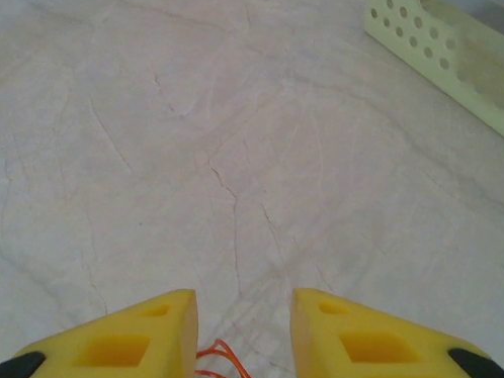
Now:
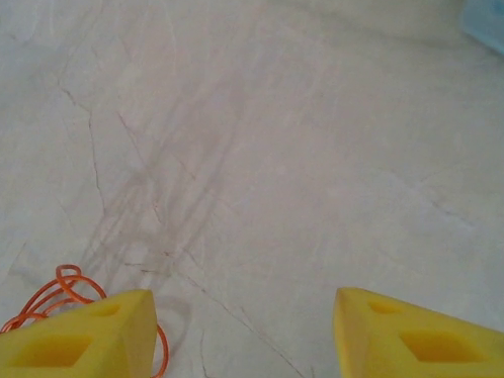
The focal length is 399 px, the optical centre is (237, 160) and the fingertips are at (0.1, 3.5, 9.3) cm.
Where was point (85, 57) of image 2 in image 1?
[236, 146]
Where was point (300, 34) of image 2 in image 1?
[438, 188]
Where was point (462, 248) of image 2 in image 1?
out of view
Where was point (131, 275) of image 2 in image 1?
[260, 365]
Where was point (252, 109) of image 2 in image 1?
[389, 242]
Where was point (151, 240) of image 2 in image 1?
[283, 335]
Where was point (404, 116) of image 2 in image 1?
out of view
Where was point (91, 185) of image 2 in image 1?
[229, 265]
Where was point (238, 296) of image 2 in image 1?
out of view
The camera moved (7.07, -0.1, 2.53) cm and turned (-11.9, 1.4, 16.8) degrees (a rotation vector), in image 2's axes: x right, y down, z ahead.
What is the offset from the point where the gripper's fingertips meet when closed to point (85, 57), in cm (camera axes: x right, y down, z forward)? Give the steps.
In image 1: (236, 146)
Lens distortion: small
Without the rotation = (236, 146) rotated by (11.9, -1.4, -16.8) degrees = (210, 65)
Shift in x = 210 - 85 = 125 px
Pixels from centre = 210 - 237 = -27 px
Depth = (focal length * move right - pixels from centre * move ahead) / shift = (399 * 7.07 - (-27) * 2.53) / 125 = (2820.93 - (-68.31)) / 125 = 2889.24 / 125 = 23.1 cm
Right of the camera = (x - centre x) * depth / focal length = (85 - 237) * 23.1 / 399 = -8.8 cm
Down from the camera = (y - centre y) * depth / focal length = (57 - 160) * 23.1 / 399 = -6.0 cm
Offset = (right, down, depth) - fingertips = (-8.8, -6.0, 23.1) - (0.1, 3.5, 9.3) = (-8.9, -9.5, 13.8) cm
Between the fingers? no
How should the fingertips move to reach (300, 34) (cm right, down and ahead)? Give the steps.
In image 1: (438, 188)
Lens distortion: small
Without the rotation = (438, 188) rotated by (11.9, -1.4, -16.8) degrees = (418, 47)
Shift in x = 418 - 300 = 118 px
Pixels from centre = 418 - 237 = 181 px
Depth = (focal length * move right - pixels from centre * move ahead) / shift = (399 * 7.07 - 181 * 2.53) / 118 = (2820.93 - 457.93) / 118 = 2363 / 118 = 20.0 cm
Right of the camera = (x - centre x) * depth / focal length = (300 - 237) * 20.0 / 399 = 3.2 cm
Down from the camera = (y - centre y) * depth / focal length = (34 - 160) * 20.0 / 399 = -6.3 cm
Offset = (right, down, depth) - fingertips = (3.2, -6.3, 20.0) - (0.1, 3.5, 9.3) = (3.1, -9.8, 10.7) cm
Between the fingers? no
